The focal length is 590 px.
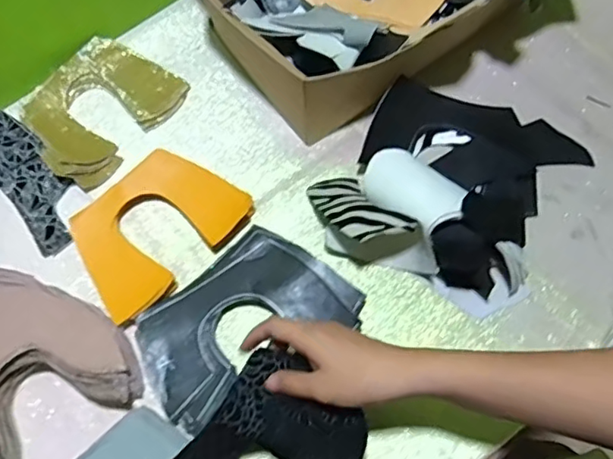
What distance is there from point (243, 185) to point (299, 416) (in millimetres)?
259

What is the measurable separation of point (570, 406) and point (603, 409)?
1.9cm

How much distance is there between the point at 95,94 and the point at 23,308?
0.844ft

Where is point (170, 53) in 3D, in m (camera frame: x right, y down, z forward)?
(-0.157, -0.203, 0.677)

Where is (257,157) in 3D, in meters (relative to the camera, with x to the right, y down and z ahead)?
(-0.052, -0.077, 0.626)

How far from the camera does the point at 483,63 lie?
646 millimetres

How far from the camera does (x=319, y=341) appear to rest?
0.44 meters

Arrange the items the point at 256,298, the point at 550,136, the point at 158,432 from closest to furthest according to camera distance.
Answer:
the point at 158,432 < the point at 256,298 < the point at 550,136

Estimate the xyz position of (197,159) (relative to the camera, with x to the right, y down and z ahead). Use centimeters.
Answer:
(-11.7, -7.6, 63.3)

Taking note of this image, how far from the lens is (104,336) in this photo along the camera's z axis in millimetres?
515

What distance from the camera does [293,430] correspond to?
451 millimetres

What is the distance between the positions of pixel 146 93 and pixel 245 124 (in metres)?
0.12

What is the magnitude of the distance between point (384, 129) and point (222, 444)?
0.35m

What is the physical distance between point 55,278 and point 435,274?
370 mm

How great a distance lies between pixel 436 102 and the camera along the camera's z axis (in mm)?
614

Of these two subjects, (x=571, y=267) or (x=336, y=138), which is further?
(x=336, y=138)

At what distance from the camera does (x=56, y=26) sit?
0.66 meters

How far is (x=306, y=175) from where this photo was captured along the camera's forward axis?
607mm

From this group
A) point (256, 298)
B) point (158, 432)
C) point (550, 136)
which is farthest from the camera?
point (550, 136)

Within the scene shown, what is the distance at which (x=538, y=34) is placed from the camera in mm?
651

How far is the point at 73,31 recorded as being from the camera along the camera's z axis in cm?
67.7

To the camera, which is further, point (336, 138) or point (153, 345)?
point (336, 138)

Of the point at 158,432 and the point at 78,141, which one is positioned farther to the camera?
the point at 78,141
